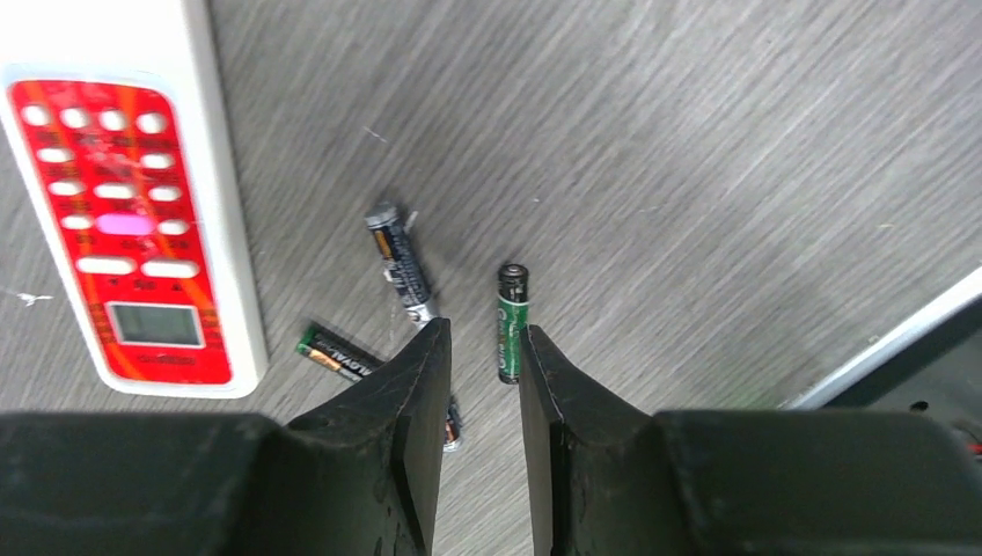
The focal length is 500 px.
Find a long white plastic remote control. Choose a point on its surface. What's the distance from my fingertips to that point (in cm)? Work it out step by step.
Where the fingertips would meet: pixel (483, 336), depth ≈ 14.9 cm
Long white plastic remote control: pixel (114, 112), depth ≈ 12.7 cm
Ahead = object depth − fingertip depth = 12.7 − 14.9 = -2.2 cm
Right of the fingertips ≈ -9.5 cm
Down from the fingertips ≈ -6.0 cm
Distance = √(ahead² + right² + down²) = √((-2.2)² + (-9.5)² + (-6.0)²) = 11.4 cm
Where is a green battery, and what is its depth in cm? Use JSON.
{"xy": [513, 272], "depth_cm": 16.0}
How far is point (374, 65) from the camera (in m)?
0.138
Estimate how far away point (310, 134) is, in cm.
14.7
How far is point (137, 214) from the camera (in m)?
0.140
